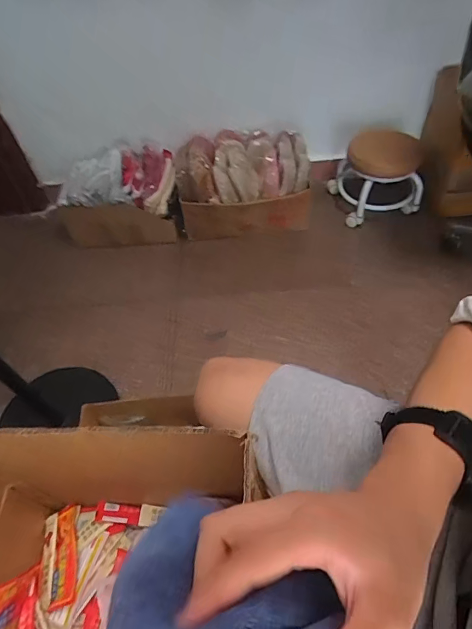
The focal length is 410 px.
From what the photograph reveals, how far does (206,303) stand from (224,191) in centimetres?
41.4

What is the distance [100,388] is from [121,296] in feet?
1.28

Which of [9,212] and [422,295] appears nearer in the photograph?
[422,295]

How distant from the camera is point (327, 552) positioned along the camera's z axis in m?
0.21

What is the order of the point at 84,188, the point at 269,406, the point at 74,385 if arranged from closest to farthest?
1. the point at 269,406
2. the point at 74,385
3. the point at 84,188

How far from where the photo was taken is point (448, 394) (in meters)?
0.35

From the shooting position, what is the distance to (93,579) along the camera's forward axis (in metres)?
0.68

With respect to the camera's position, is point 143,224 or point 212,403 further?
point 143,224

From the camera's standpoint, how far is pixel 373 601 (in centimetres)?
20.4

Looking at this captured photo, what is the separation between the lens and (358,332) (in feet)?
4.35

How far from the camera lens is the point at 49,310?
54.64 inches

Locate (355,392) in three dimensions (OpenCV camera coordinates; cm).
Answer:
(14.4, 9.5, 49.3)

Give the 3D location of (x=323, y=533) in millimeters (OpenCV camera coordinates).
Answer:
(46, 115, 213)

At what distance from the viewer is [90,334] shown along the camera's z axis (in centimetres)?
136.9

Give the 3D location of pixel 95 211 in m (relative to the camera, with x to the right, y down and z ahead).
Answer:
(-0.524, -0.385, 1.515)

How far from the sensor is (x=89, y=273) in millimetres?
1489

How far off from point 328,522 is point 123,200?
1453mm

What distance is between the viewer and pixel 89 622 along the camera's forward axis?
63.1 centimetres

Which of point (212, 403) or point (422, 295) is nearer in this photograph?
point (212, 403)

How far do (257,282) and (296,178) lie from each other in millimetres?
456

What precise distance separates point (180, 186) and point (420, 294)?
2.986 feet

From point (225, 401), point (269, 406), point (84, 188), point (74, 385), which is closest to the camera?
point (269, 406)

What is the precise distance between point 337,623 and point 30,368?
1292mm
